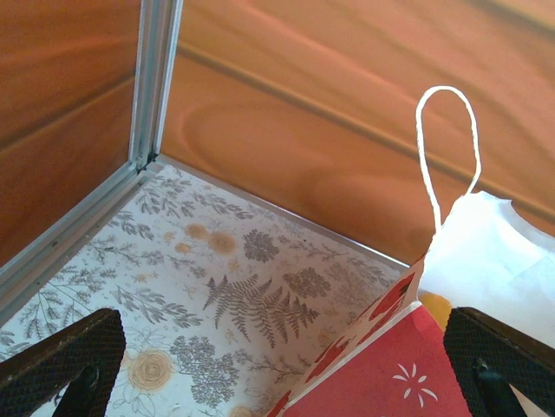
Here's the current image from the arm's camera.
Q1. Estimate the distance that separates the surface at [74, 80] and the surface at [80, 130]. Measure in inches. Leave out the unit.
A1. 2.9

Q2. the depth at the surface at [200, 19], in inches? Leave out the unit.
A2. 18.6

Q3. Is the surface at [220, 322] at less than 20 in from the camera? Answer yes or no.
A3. yes

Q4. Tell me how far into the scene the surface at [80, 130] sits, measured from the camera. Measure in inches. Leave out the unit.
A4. 17.0

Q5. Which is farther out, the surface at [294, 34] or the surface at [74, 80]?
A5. surface at [294, 34]

